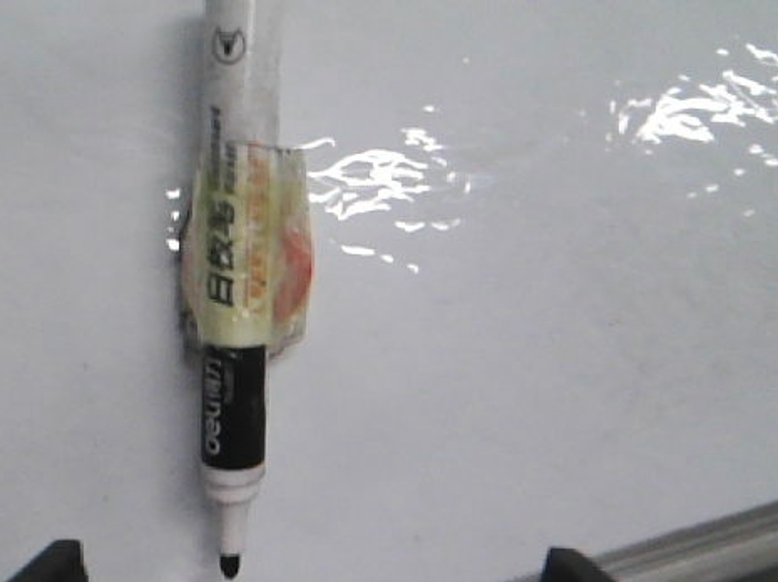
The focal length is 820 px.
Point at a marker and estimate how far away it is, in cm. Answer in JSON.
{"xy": [241, 29], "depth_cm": 15.5}
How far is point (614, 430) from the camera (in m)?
0.226
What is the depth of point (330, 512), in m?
0.212
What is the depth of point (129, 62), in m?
0.178
